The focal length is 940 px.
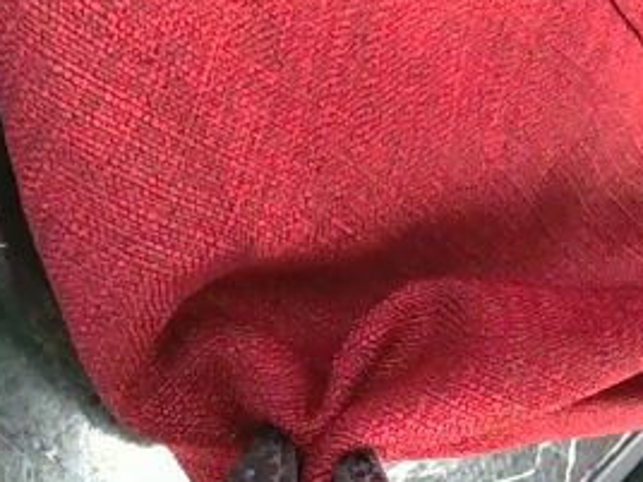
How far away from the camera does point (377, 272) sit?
0.160 metres

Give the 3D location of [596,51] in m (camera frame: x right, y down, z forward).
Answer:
(0.055, -0.038, 0.189)

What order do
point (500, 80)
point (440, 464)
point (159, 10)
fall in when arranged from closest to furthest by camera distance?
point (159, 10)
point (500, 80)
point (440, 464)

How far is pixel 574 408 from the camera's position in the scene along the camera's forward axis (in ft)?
0.600

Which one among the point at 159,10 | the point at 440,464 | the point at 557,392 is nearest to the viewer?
the point at 159,10

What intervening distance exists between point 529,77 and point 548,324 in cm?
5.0

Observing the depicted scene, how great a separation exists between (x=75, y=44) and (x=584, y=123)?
0.111 meters

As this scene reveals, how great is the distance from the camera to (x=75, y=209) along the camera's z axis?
0.126 meters

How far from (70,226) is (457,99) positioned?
74 mm

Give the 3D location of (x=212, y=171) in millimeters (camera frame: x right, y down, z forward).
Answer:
(-16, -10, 138)

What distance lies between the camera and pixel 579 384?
157 millimetres

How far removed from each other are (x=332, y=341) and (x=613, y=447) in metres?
0.164

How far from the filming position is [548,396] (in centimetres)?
15.0

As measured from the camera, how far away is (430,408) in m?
0.135

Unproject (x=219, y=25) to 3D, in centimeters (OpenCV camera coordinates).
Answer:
(-1.4, -3.0, 13.4)

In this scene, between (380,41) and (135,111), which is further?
(380,41)

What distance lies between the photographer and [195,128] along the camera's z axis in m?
0.135

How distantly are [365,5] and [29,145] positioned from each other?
0.059 meters

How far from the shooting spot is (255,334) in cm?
13.9

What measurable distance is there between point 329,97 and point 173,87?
1.14 inches

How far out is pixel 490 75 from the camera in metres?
0.172

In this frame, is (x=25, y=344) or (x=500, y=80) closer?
(x=25, y=344)

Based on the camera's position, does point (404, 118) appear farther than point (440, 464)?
No
